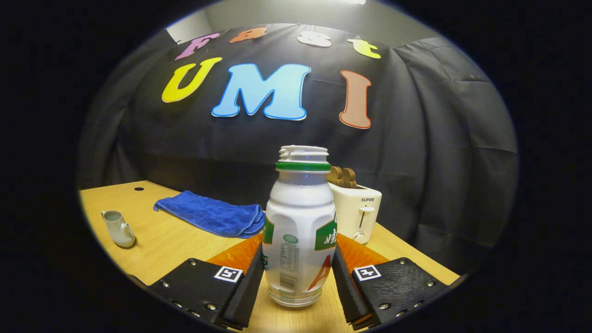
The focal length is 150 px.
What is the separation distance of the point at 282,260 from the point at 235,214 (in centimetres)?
34.2

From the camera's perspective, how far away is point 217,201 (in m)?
0.447

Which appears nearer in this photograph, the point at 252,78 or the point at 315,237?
the point at 315,237

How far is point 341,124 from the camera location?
480 mm

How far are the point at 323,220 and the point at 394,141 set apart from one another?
57.0cm

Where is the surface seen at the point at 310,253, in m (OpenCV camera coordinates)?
(0.009, 0.062, 0.081)

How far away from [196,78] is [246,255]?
2.443ft

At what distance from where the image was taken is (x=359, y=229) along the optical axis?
286mm

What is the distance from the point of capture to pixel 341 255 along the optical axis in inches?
3.51

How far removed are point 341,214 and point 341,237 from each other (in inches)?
7.16

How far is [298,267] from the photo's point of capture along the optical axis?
8.0 cm

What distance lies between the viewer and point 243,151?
0.465 meters

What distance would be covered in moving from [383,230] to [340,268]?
0.438m

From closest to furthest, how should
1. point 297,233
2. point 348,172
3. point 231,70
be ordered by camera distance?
point 297,233
point 348,172
point 231,70

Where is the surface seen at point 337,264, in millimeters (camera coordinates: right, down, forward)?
(30, 80, 84)

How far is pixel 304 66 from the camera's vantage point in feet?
1.465

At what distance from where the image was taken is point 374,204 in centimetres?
28.1

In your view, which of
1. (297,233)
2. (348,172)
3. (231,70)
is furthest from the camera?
(231,70)

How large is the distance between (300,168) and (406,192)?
586 millimetres

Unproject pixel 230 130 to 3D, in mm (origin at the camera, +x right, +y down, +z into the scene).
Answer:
(-230, -155, 452)

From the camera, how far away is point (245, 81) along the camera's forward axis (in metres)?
0.433

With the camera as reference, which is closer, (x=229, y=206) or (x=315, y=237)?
(x=315, y=237)

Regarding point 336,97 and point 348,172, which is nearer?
point 348,172
